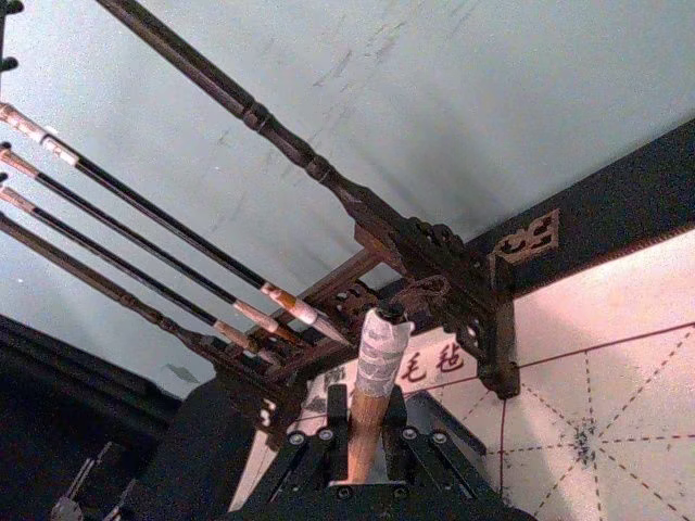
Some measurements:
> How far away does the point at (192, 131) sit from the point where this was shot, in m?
0.380 m.
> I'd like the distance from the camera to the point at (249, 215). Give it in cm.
Maybe 44.4 cm.
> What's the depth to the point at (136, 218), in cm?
The camera is 50.5 cm from the point at (136, 218).
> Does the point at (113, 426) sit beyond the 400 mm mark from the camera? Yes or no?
Yes.
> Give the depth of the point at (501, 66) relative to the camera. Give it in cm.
Looks like 27.2 cm.
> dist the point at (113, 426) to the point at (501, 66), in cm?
It's about 101.6 cm.
